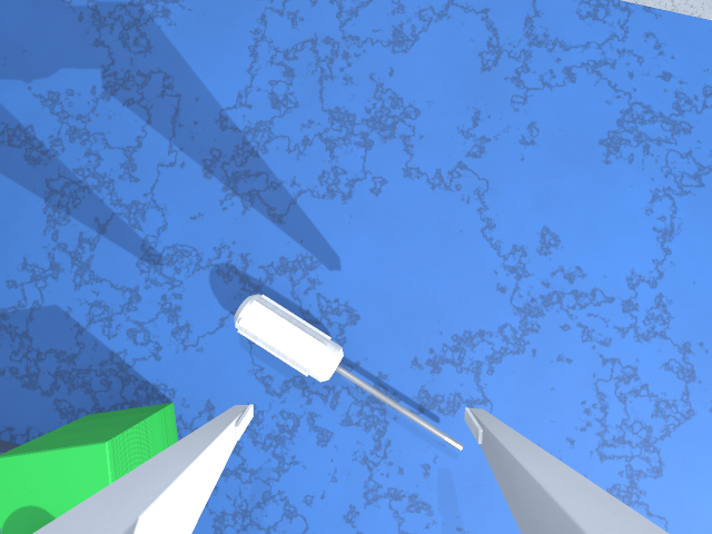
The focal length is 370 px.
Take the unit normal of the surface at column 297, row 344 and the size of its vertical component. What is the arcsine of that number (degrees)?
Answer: 83
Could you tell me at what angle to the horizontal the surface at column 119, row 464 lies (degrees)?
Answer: 90
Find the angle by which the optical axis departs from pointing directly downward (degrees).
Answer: 4
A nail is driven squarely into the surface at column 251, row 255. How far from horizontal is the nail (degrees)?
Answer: 90
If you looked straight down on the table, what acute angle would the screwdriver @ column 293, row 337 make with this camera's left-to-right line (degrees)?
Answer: 32
